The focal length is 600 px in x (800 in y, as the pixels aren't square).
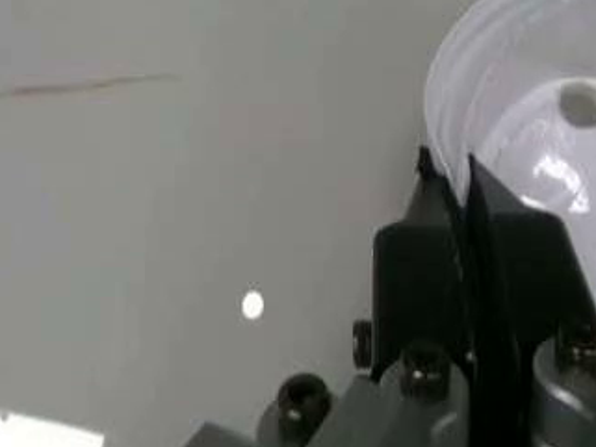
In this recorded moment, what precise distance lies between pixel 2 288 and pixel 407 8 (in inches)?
4.21

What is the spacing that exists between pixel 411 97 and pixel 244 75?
0.137ft

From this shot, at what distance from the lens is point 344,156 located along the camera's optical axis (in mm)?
142

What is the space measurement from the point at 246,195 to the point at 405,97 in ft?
0.139

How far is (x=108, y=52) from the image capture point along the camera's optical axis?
0.161 m

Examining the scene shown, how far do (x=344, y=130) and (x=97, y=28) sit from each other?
0.226ft

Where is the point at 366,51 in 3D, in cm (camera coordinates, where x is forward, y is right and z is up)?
(15.1, 1.8, 3.3)

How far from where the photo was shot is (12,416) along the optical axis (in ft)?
0.434

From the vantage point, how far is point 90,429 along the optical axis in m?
0.129

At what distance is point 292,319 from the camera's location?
0.428ft

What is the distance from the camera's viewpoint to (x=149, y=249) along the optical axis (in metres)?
0.141

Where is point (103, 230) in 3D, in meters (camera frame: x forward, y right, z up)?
(0.144, -0.043, -0.001)

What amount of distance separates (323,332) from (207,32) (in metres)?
0.068

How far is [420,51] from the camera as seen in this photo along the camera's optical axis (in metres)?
0.149

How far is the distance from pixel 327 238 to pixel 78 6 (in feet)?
0.277

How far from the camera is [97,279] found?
14.0cm

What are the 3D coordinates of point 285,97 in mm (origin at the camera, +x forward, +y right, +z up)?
(150, -3, 23)

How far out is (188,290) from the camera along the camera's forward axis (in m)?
0.136
